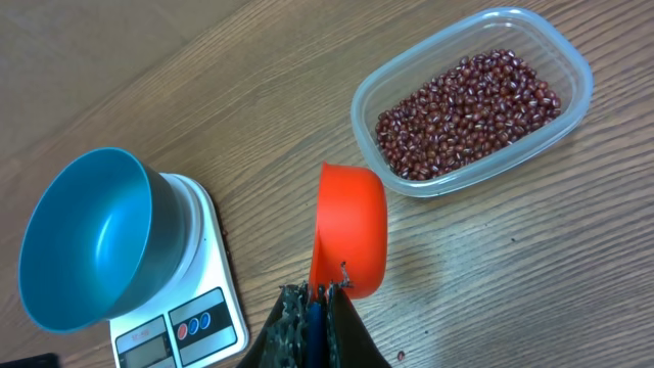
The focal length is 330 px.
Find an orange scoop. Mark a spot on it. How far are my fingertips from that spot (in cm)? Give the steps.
Where the fingertips would meet: pixel (323, 304), depth ≈ 9.5 cm
Orange scoop: pixel (351, 219), depth ≈ 12.4 cm
Ahead = object depth - fingertip depth = 12.4 - 9.5 = 2.9 cm
Right of the fingertips ≈ 1.0 cm
Down from the fingertips ≈ -2.1 cm
Straight-line distance = sqrt(ahead^2 + right^2 + down^2) = sqrt(2.9^2 + 1.0^2 + (-2.1)^2) = 3.7 cm
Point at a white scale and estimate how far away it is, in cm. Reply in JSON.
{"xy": [182, 331], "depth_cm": 32.8}
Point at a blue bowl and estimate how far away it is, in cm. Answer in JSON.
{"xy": [103, 249], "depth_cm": 36.7}
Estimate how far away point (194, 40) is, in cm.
49.3
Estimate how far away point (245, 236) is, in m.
0.357
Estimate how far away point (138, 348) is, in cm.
33.9
